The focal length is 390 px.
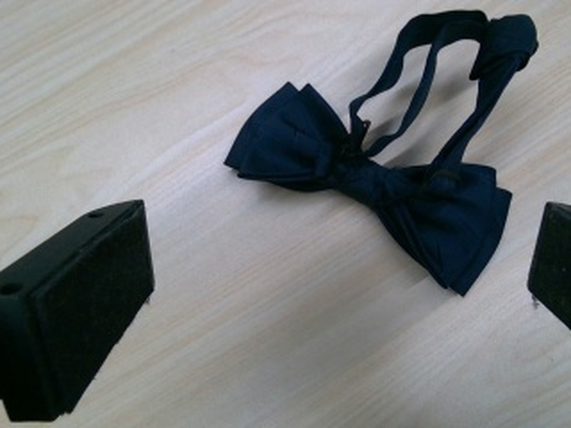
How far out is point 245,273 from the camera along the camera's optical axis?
170 millimetres

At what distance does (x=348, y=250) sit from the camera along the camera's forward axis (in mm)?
165

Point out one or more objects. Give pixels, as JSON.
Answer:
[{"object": "bow tie", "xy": [382, 179]}]

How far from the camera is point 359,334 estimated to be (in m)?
0.158

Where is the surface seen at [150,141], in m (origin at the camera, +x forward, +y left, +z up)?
(0.188, 0.063, 0.034)

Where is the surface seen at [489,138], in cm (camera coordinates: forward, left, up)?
(16.5, -9.1, 3.4)

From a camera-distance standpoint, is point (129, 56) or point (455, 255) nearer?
point (455, 255)

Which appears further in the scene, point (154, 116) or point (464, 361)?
point (154, 116)

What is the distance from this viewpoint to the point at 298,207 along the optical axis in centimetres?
17.2

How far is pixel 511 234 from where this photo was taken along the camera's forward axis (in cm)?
15.6

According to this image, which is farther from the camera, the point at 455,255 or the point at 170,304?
the point at 170,304

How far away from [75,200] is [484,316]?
0.620 ft

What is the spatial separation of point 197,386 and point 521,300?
0.139 m

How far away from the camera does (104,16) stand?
0.205 meters

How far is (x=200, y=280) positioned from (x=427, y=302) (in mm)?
97

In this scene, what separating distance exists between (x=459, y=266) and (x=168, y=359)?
0.416 ft

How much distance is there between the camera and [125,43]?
0.657 feet

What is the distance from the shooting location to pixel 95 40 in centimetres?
20.3
